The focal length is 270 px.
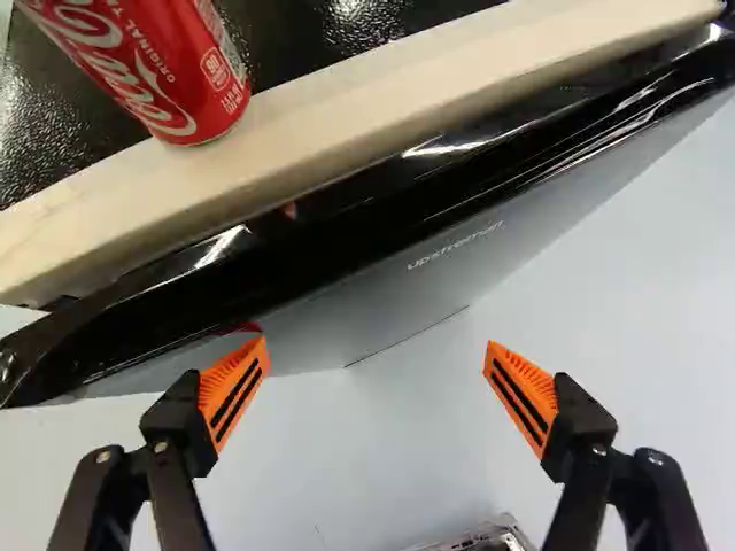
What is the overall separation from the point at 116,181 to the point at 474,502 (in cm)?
97.7

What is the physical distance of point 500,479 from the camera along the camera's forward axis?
76.6 cm

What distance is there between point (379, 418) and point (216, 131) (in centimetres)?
84.6

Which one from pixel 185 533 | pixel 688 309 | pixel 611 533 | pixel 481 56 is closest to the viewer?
pixel 185 533

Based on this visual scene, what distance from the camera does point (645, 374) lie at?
815 mm

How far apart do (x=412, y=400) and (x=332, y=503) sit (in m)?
0.36

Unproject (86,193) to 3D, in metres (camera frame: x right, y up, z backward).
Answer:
(-0.152, 0.049, -0.139)

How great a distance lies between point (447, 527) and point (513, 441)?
0.30 meters

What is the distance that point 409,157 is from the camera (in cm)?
13.9

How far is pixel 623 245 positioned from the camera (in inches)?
36.52

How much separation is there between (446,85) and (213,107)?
0.11 m

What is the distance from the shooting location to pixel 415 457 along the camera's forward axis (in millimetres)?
793

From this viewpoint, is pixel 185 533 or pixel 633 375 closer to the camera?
pixel 185 533

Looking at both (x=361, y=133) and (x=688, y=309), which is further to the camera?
(x=688, y=309)

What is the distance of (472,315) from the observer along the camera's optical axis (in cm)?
89.9

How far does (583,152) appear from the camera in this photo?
0.503 ft

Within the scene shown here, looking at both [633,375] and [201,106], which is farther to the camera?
[633,375]

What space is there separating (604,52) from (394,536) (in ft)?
3.29

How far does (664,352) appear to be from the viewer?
0.83 metres

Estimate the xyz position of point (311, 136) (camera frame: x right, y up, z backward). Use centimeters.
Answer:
(-3.3, 7.5, -13.5)

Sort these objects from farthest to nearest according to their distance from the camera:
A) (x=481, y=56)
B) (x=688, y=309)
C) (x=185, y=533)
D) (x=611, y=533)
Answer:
(x=688, y=309)
(x=611, y=533)
(x=481, y=56)
(x=185, y=533)

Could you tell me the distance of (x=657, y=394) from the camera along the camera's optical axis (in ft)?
2.62

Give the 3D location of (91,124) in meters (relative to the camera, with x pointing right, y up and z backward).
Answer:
(-0.168, 0.095, -0.153)
